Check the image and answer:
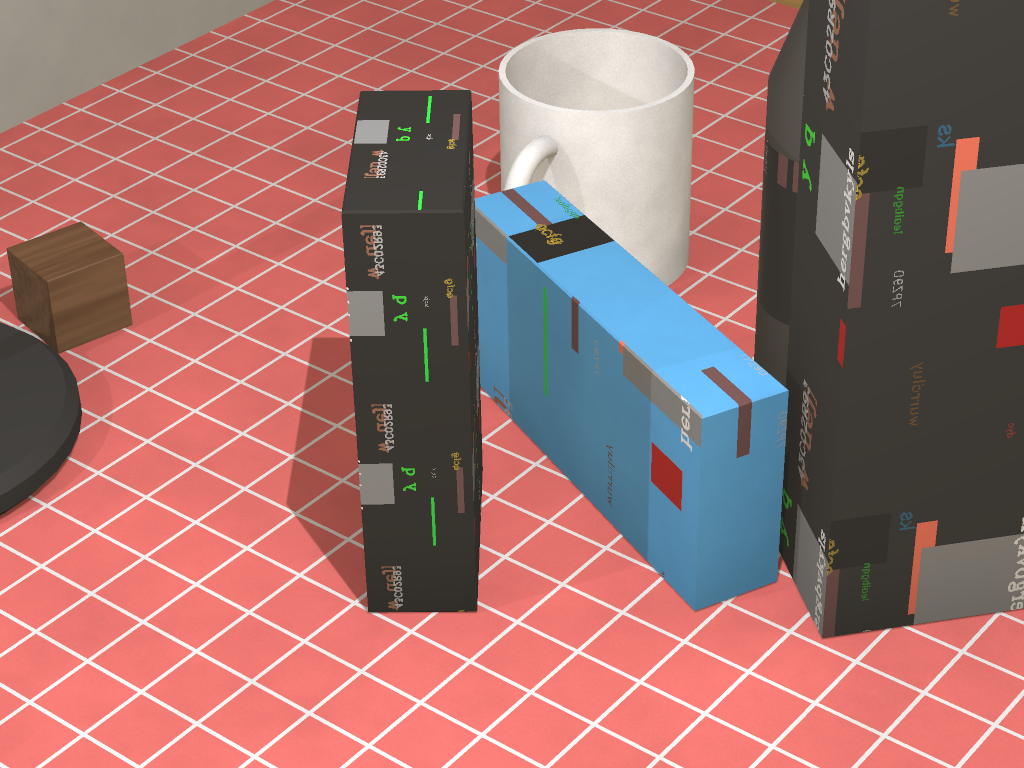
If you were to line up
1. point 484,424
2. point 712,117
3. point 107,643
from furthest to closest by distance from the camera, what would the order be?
point 712,117 > point 484,424 > point 107,643

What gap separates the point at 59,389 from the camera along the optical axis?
929mm

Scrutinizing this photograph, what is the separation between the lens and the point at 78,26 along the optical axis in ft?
4.551

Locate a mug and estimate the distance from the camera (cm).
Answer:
(606, 148), 96.9 cm

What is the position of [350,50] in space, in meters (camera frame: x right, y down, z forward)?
(-0.089, -0.184, 1.239)

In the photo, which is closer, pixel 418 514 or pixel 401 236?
pixel 401 236

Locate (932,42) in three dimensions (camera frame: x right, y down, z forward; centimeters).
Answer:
(12.9, -10.5, 68.9)

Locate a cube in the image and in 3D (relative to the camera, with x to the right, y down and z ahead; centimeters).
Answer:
(70, 286), at (-19.1, -4.2, 97.3)

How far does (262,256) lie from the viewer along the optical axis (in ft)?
3.453

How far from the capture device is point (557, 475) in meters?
0.903

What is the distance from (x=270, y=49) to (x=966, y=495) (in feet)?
1.911

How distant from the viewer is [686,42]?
124.0cm

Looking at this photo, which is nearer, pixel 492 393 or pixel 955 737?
pixel 955 737

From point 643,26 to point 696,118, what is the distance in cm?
11.6

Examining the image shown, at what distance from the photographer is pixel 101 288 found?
3.227 feet

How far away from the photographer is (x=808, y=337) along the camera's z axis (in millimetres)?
784

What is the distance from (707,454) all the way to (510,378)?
153 millimetres

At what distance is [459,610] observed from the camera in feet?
2.725

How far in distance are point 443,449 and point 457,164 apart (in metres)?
0.101
